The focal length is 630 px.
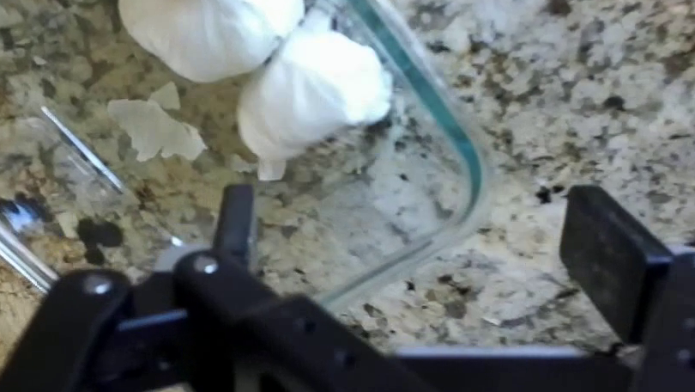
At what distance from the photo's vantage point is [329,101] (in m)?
0.21

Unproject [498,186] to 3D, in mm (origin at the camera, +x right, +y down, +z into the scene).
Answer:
(64, -4, 275)

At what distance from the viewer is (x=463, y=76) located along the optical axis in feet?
0.82

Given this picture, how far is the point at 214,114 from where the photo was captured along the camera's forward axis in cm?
26.1

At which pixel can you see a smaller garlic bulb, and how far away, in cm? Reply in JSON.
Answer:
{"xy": [314, 91], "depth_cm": 20.8}

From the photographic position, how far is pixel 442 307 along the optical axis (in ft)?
1.01

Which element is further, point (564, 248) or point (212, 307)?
point (564, 248)

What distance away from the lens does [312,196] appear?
0.912ft

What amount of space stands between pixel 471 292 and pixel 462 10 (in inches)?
5.23

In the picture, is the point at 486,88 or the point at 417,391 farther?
the point at 486,88

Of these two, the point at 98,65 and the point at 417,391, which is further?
the point at 98,65

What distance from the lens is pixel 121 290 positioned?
0.349ft

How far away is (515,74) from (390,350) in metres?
0.15

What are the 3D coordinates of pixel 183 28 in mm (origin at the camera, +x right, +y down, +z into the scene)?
(-53, -54, 198)

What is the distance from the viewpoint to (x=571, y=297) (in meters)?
0.30

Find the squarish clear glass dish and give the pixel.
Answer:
[375,26]

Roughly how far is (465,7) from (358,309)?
0.15 m

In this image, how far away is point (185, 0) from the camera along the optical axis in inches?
7.51

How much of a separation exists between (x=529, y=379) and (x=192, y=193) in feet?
0.69
